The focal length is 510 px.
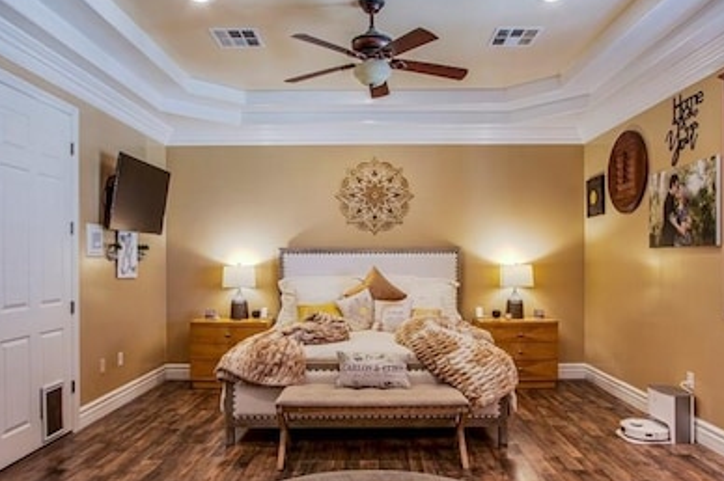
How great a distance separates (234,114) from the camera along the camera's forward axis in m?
5.69

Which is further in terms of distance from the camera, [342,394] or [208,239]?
[208,239]

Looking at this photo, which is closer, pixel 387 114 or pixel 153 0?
pixel 153 0

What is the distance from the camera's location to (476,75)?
196 inches

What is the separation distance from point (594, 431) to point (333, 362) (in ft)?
7.07

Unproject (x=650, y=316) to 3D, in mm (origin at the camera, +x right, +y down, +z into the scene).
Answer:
(2550, 674, 4437)

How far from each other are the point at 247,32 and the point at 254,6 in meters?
0.45

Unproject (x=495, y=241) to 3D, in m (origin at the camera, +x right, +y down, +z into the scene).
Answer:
(1.56, 0.02, 5.93)

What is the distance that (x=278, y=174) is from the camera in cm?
603

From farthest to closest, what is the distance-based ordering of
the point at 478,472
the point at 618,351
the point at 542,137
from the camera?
the point at 542,137, the point at 618,351, the point at 478,472

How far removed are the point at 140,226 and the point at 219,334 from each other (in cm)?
137

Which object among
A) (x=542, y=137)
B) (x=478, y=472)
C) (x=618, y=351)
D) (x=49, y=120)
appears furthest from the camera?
(x=542, y=137)

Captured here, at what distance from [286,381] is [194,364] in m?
2.13

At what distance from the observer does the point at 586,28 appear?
13.0ft

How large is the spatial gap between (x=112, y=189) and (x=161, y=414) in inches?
80.5

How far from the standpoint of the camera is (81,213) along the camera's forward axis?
4228mm

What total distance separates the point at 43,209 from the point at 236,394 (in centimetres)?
193

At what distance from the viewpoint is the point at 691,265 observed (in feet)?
12.7

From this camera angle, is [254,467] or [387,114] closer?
[254,467]

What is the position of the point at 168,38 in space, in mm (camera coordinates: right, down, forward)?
(-1534, -1606, 4177)

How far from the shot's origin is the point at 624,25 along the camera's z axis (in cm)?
372

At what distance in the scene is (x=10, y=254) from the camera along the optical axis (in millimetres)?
3426

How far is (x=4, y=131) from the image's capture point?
341cm
